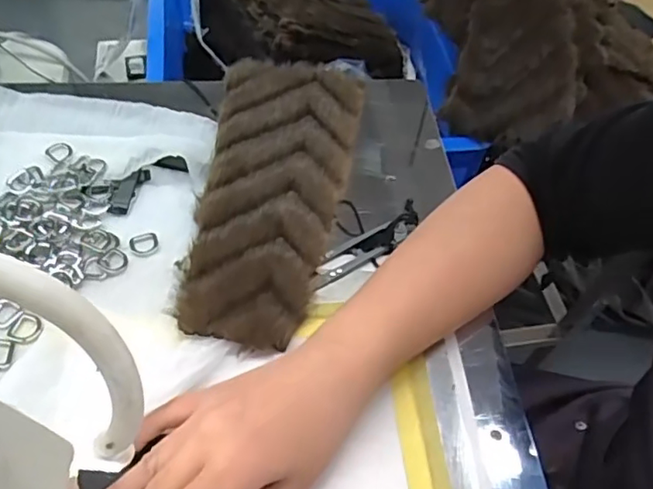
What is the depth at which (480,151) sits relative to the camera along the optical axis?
595mm

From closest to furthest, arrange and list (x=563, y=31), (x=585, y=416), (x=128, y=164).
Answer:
(x=128, y=164) → (x=585, y=416) → (x=563, y=31)

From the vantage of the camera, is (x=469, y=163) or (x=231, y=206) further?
(x=469, y=163)

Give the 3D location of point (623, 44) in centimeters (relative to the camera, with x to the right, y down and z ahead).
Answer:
(32.9, -22.2, 63.9)

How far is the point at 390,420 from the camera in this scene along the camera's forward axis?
35.5cm

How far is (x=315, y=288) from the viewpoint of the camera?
1.303ft

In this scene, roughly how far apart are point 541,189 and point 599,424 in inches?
8.93

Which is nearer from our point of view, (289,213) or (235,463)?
(235,463)

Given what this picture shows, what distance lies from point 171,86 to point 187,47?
0.480 m

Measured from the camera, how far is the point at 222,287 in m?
0.367

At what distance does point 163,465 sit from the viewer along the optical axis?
0.290 m

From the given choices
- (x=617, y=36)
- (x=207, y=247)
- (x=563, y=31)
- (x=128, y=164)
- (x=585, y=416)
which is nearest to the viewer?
(x=207, y=247)

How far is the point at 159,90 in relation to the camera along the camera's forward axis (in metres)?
0.486

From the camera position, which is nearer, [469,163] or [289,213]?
[289,213]

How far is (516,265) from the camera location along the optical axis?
14.37 inches

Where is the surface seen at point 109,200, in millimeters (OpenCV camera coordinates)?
(-158, -32, 422)

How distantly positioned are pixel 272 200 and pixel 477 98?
0.287 meters

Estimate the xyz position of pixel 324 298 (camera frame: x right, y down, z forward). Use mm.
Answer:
(-1, 37, 394)

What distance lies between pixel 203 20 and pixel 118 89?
431 millimetres

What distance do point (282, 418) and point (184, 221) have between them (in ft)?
0.601

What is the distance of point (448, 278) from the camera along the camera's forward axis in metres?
0.344

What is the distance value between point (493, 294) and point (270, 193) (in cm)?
17.2

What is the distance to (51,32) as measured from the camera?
6.657 ft
